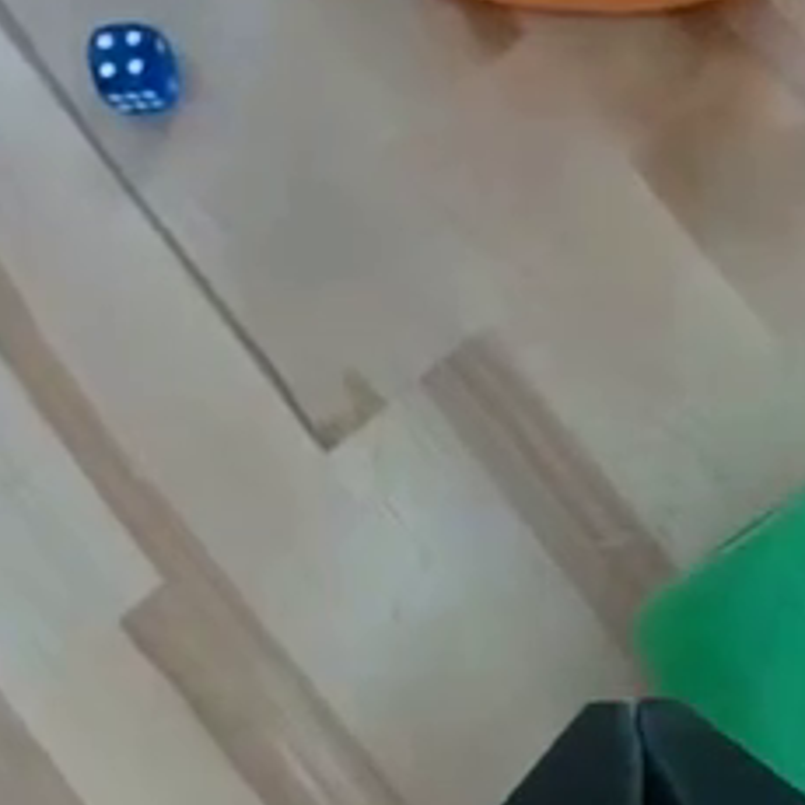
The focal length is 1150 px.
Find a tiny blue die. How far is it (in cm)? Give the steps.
Location: (131, 68)
Edges: (89, 70), (180, 70)
Span in pixels = 180 - 89 = 91 px
True span ≈ 1.8 cm
Depth = focal length * true span / span in pixels = 1150 * 1.8 / 91 = 22.7 cm
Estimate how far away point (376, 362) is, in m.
0.239
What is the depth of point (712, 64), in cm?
23.5
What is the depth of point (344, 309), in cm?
24.0
